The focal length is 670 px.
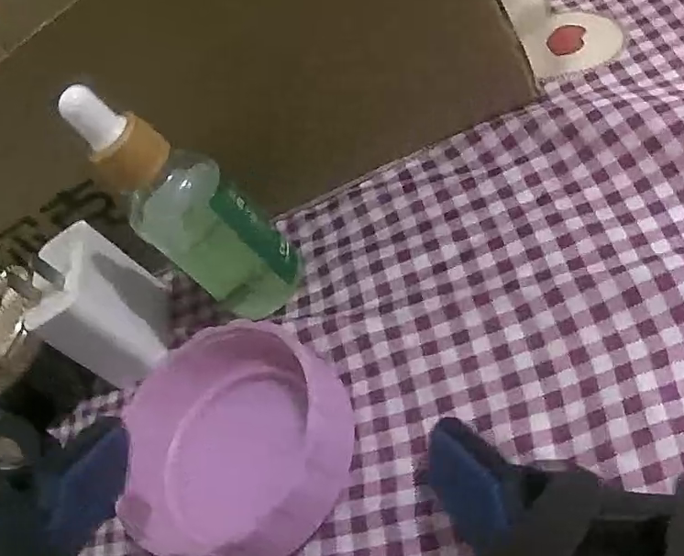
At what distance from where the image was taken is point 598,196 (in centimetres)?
23.1

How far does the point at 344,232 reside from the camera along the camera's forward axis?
290 millimetres

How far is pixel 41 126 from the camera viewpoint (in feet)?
0.864

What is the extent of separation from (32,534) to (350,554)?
5.80 inches

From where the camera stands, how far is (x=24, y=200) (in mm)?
294

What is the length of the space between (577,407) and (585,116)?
0.116 metres

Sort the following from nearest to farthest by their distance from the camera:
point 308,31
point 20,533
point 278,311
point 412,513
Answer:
point 20,533 → point 412,513 → point 308,31 → point 278,311

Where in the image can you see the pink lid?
(237,452)

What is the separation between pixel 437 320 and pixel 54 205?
18.2 cm

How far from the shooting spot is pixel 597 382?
7.66 inches

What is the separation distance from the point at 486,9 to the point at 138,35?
0.425 feet

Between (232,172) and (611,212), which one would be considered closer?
(611,212)

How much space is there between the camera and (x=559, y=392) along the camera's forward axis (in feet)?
0.652

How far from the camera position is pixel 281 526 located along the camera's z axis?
0.684 feet

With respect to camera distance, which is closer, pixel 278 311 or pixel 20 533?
pixel 20 533

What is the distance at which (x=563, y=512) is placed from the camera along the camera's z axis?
0.275ft

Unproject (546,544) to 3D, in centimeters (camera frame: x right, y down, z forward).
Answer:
(2.5, 3.1, 7.6)

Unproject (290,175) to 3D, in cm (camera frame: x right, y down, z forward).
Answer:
(-2.2, -4.5, 30.1)
